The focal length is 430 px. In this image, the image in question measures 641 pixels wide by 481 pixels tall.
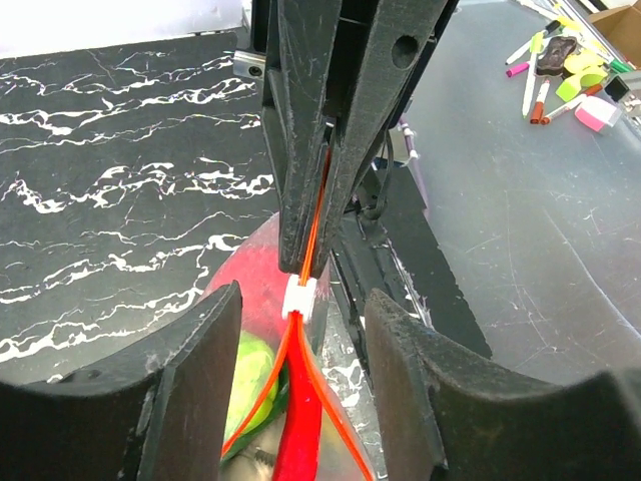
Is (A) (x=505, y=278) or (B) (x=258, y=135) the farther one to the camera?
(B) (x=258, y=135)

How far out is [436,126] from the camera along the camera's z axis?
589mm

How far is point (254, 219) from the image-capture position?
1.561 ft

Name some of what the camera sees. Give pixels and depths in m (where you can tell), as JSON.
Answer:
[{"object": "red chilli", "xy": [300, 441]}, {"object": "slider", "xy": [299, 293], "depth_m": 0.151}, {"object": "green fruit", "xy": [248, 376]}]

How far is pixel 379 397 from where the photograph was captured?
0.116 m

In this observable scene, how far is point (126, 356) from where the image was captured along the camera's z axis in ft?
0.288

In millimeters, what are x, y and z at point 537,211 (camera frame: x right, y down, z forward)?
(269, -35, 543)

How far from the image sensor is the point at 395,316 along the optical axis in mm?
115

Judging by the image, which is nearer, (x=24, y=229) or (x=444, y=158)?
(x=24, y=229)

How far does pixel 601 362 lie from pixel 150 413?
1.684 feet

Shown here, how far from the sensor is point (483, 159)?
22.53 inches

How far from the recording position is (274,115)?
0.185 metres

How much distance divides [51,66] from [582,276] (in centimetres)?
70.3

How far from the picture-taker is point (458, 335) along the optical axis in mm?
443

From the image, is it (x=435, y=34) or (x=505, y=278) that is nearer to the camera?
(x=435, y=34)

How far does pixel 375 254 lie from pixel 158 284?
22.9 cm

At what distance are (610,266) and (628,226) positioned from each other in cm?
7.3

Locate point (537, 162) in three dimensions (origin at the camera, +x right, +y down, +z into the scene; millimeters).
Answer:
(289, -103, 583)
